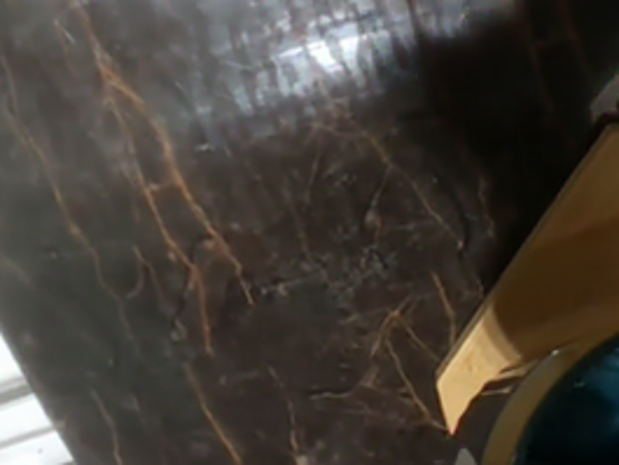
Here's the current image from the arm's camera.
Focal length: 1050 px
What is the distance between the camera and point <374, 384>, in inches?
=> 16.3 inches.
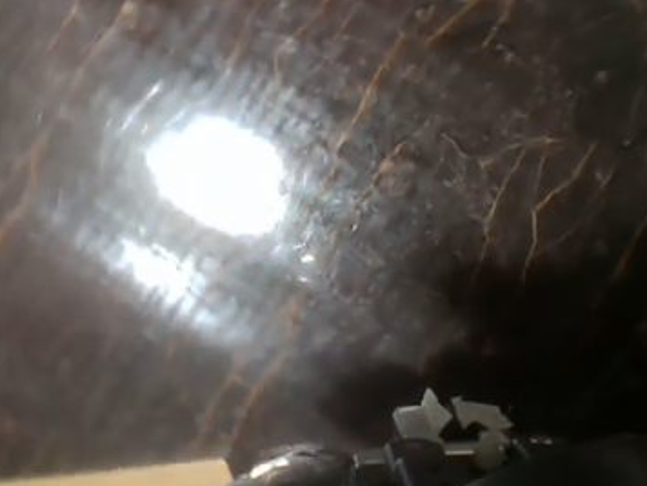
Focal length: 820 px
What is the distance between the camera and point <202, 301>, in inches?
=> 15.8 inches.
